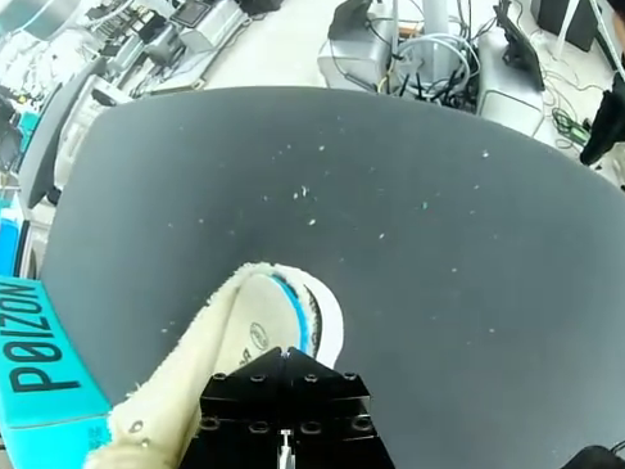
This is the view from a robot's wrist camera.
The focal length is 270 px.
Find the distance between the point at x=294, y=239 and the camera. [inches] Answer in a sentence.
The camera is separated from the point at x=294, y=239 by 7.5 inches.
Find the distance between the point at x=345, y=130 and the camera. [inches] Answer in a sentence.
The camera is separated from the point at x=345, y=130 by 7.8 inches.
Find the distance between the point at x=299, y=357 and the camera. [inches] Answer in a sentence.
The camera is separated from the point at x=299, y=357 by 3.8 inches.
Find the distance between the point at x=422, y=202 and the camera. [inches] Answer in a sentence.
The camera is separated from the point at x=422, y=202 by 6.6 inches.
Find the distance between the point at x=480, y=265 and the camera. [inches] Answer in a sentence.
The camera is separated from the point at x=480, y=265 by 5.8 inches.
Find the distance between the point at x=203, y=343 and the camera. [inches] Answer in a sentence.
The camera is separated from the point at x=203, y=343 by 4.9 inches.
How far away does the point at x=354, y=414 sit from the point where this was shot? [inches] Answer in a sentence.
The point at x=354, y=414 appears at a camera distance of 2.8 inches.
